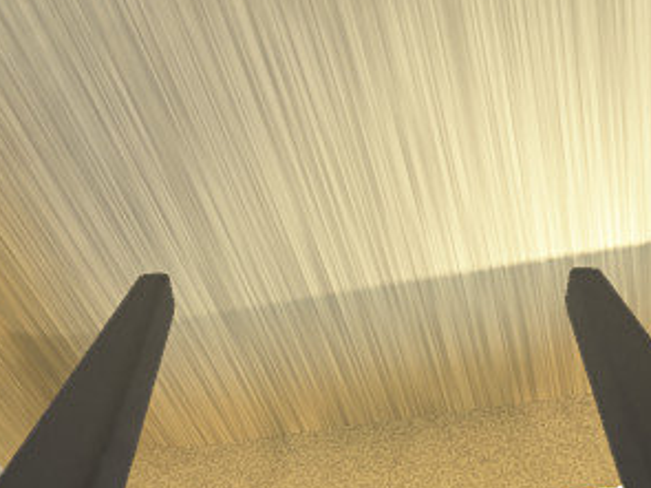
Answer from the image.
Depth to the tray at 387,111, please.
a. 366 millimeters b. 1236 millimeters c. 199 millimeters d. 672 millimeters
c

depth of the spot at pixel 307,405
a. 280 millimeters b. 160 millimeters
a

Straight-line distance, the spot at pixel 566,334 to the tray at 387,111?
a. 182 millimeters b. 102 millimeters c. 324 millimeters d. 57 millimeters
b

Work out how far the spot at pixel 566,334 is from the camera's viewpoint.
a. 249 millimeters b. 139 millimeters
a

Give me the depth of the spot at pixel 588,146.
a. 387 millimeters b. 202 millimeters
b

